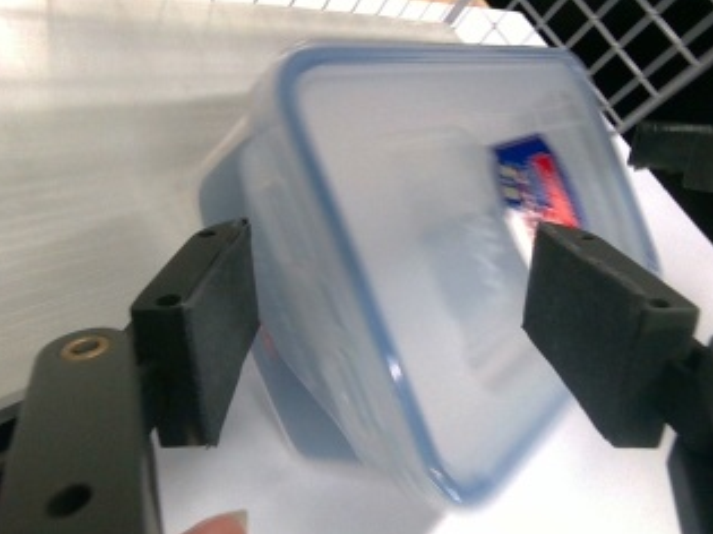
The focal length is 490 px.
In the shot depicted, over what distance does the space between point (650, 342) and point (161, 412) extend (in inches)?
2.92

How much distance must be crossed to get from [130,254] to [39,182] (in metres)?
0.04

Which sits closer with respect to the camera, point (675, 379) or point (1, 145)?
point (675, 379)

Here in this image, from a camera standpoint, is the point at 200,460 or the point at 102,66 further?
the point at 102,66

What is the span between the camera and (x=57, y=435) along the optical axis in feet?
0.17

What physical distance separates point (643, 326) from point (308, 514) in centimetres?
12.5

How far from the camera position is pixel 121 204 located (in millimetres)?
168

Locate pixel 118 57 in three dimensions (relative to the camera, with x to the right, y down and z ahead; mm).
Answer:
(-96, -85, 198)

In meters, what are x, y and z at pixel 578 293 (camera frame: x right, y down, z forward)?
(0.040, 0.005, 0.088)

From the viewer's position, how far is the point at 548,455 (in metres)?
0.23

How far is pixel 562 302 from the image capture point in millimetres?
93

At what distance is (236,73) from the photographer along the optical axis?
0.763ft

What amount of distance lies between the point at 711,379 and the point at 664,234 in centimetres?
42.9

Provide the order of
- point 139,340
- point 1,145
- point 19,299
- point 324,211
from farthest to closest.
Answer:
point 1,145 → point 19,299 → point 324,211 → point 139,340

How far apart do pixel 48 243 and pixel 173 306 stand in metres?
0.10

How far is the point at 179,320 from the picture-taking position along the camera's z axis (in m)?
0.07

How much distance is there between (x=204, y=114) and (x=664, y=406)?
19.5 cm

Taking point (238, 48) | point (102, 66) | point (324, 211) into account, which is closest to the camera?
point (324, 211)

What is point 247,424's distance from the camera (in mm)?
162

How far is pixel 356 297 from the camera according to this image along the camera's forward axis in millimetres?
98

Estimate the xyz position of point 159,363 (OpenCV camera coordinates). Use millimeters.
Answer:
(-29, 14, 73)

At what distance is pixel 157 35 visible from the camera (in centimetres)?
21.8
